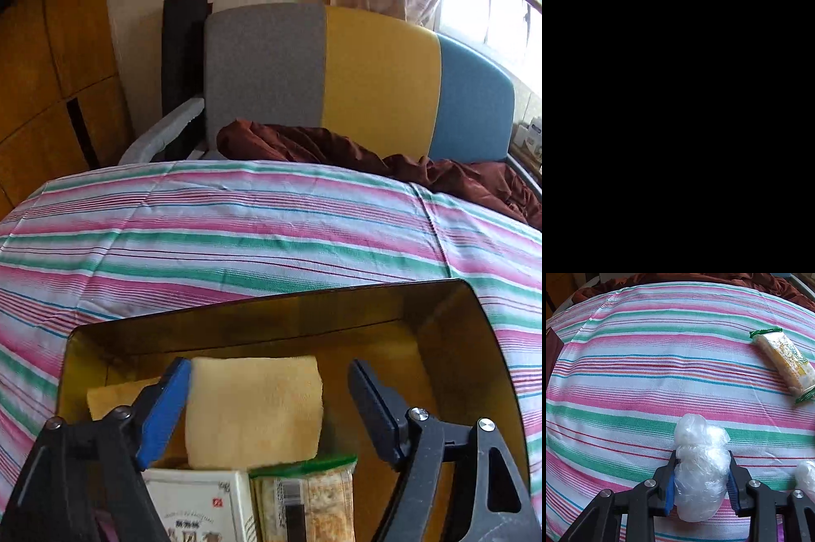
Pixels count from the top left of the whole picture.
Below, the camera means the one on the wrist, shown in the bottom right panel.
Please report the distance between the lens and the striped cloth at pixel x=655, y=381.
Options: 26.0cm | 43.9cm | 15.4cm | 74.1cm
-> 15.4cm
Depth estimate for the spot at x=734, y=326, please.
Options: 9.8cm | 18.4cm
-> 18.4cm
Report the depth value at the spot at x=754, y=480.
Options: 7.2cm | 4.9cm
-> 7.2cm
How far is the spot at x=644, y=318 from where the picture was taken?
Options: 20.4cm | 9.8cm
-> 20.4cm
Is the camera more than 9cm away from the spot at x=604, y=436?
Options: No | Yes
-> Yes
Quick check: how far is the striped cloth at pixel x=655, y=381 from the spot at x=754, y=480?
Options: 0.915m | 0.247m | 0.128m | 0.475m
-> 0.128m
